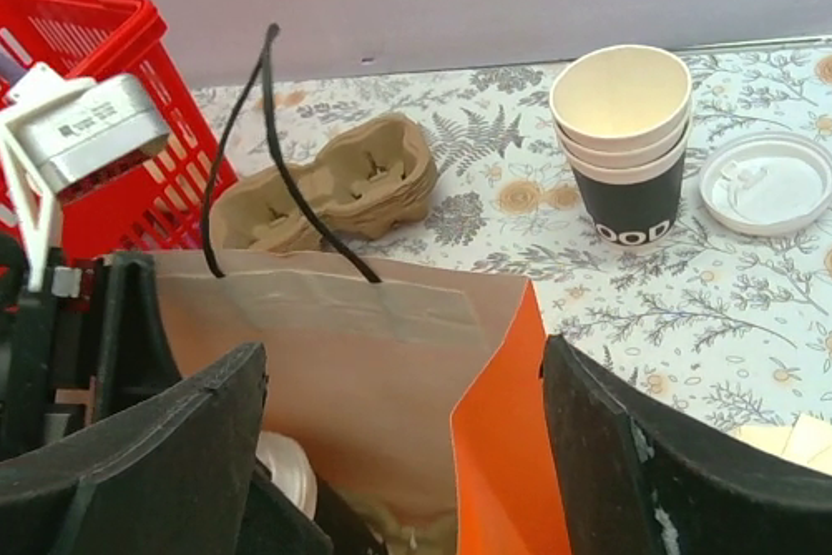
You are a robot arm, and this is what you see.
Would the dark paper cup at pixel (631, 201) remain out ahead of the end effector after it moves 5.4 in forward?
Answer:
Yes
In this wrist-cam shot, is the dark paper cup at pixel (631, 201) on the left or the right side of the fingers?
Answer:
Right
